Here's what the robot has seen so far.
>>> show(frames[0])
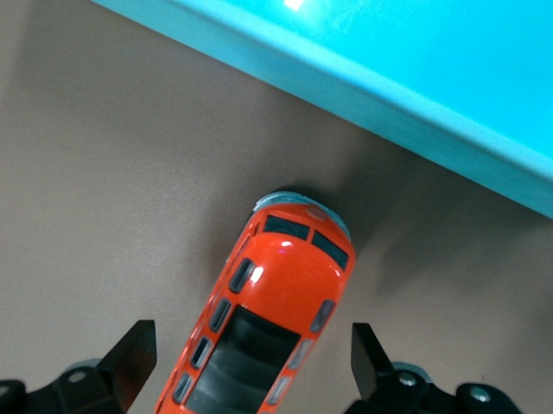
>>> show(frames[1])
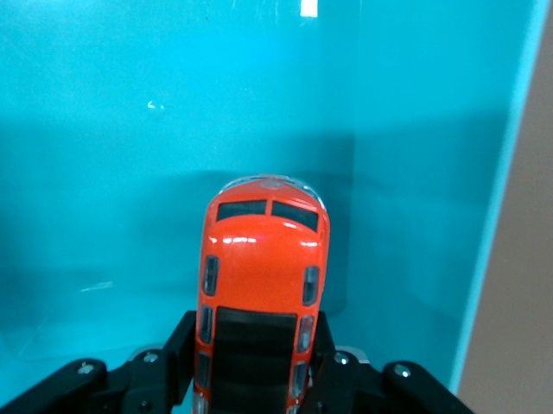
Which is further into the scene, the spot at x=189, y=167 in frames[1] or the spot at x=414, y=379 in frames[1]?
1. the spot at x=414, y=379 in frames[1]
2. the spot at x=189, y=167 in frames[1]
2. the spot at x=189, y=167 in frames[1]
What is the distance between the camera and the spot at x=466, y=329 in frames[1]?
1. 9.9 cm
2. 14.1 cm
2. 14.1 cm
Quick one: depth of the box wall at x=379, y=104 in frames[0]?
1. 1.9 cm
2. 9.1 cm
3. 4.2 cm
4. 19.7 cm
2. 9.1 cm
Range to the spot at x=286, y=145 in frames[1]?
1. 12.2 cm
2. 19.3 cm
2. 19.3 cm
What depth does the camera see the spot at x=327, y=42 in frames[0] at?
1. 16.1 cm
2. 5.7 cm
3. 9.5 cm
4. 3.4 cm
1. 16.1 cm
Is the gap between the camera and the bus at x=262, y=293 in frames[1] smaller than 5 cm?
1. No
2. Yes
1. No
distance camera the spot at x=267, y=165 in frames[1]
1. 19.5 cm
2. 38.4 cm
1. 19.5 cm
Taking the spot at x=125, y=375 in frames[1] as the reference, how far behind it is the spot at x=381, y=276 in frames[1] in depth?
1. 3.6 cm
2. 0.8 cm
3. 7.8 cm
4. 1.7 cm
3. 7.8 cm
